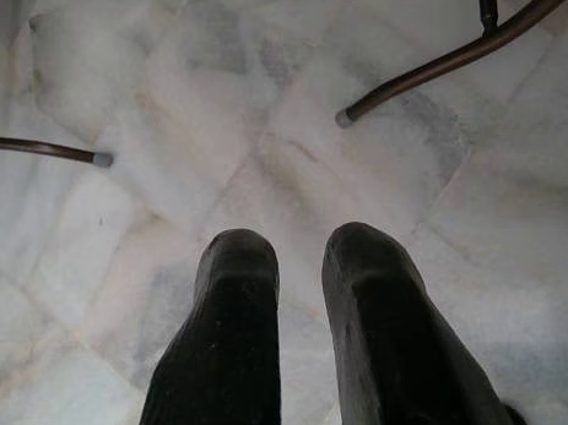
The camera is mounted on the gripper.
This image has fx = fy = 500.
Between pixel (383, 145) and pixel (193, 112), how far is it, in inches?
12.5 inches.

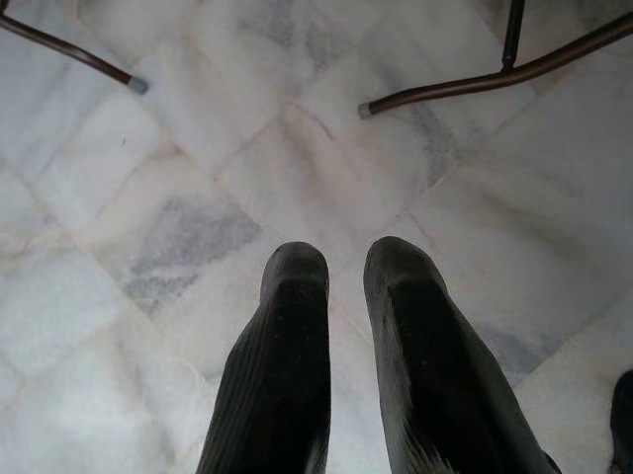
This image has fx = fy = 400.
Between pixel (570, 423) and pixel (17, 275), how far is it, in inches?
37.2 inches.

